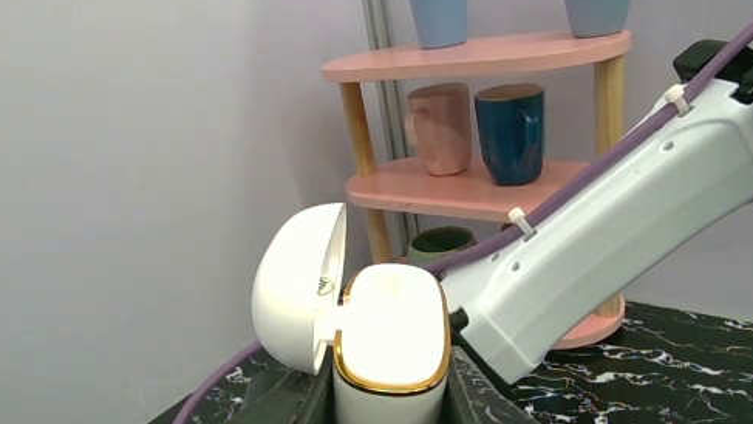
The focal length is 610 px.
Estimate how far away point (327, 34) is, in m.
0.902
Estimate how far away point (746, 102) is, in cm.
27.4
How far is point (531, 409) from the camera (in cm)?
67.9
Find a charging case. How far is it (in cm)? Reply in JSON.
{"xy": [387, 330], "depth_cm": 12.1}
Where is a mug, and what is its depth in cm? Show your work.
Pixel: (507, 110)
Endpoints: (480, 134), (543, 134)
Apparent span = 543 - 480 = 63 px
True span ~ 7.6 cm
Distance = focal length * true span / apparent span = 610 * 7.6 / 63 = 73.6 cm
